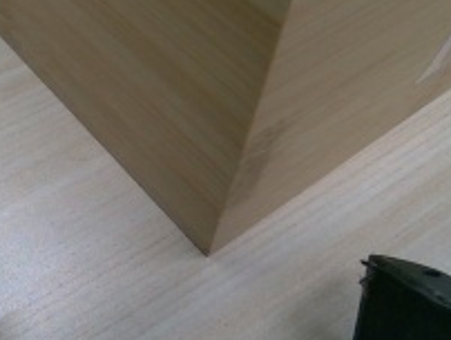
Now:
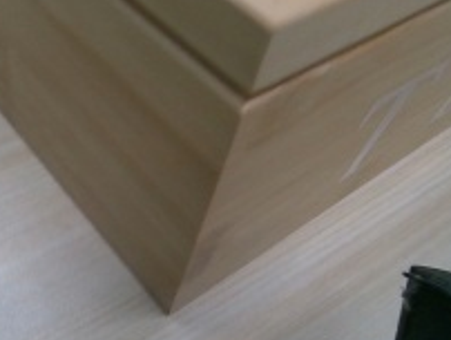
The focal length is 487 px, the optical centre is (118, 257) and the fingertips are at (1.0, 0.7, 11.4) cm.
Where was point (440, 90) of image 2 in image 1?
out of view
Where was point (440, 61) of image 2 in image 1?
out of view
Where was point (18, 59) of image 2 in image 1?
out of view
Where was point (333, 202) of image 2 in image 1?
[405, 116]
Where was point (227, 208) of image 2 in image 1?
[284, 99]
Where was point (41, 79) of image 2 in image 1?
out of view
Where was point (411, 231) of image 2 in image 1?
out of view
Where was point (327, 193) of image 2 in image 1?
[400, 101]
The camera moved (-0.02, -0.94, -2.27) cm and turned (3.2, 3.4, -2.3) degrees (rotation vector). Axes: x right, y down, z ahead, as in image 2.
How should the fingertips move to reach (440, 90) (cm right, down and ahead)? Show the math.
In image 1: out of view, so can't triangulate
Estimated depth ≈ 13.7 cm
Right of the camera ≈ 9.2 cm
Down from the camera ≈ -4.8 cm
From the fingertips = (right, down, depth) − fingertips = (9.2, -4.8, 13.7) − (1.0, 0.7, 11.4) = (8.2, -5.5, 2.3) cm
Is that point where the fingertips would close? no
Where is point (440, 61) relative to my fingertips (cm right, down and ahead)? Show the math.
In image 1: out of view, so can't triangulate
Estimated depth ≈ 11.9 cm
Right of the camera ≈ 8.0 cm
Down from the camera ≈ -4.9 cm
From the fingertips = (right, down, depth) − fingertips = (8.0, -4.9, 11.9) − (1.0, 0.7, 11.4) = (7.0, -5.6, 0.5) cm
Is that point where the fingertips would close? no
